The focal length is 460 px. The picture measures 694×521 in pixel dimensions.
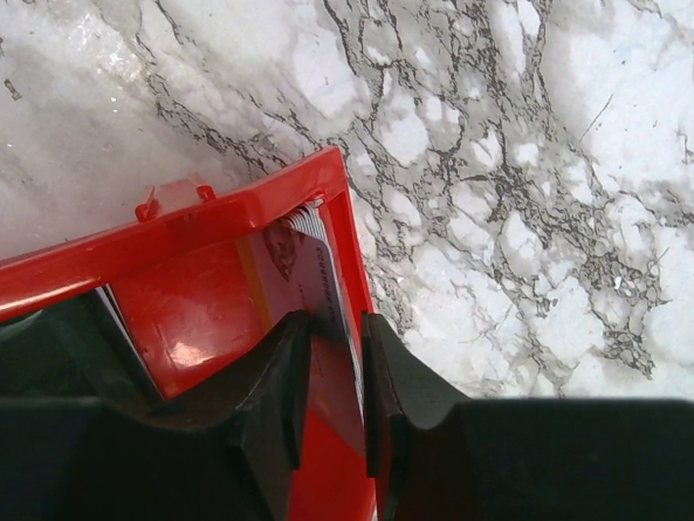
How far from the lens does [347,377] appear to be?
139 mm

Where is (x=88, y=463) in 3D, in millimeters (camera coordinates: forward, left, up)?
(33, 19, -15)

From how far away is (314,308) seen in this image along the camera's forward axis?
0.464 ft

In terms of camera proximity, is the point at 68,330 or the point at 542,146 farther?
the point at 542,146

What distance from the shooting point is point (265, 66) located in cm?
17.5

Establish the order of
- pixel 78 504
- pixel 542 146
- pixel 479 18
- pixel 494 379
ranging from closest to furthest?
pixel 78 504
pixel 479 18
pixel 542 146
pixel 494 379

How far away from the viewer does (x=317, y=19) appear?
17.7 centimetres

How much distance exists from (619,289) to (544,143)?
0.115 metres

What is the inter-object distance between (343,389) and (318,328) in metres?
0.021

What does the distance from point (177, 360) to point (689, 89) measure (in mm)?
308

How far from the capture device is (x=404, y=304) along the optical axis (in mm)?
225

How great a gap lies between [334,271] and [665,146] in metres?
0.243

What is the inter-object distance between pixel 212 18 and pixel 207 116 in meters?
0.034

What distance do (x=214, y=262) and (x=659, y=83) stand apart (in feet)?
0.833

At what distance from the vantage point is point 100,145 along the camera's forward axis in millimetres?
162

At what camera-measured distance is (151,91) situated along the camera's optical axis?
0.164 metres

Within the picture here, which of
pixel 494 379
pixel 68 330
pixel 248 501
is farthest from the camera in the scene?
pixel 494 379

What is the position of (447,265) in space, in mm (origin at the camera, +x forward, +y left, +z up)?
(228, -50, -2)

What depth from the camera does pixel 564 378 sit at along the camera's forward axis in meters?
0.282

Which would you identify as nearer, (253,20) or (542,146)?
(253,20)

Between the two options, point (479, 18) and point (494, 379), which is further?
point (494, 379)

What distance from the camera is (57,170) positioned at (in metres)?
0.160

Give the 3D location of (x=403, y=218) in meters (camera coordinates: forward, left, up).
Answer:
(0.213, -0.026, 0.019)
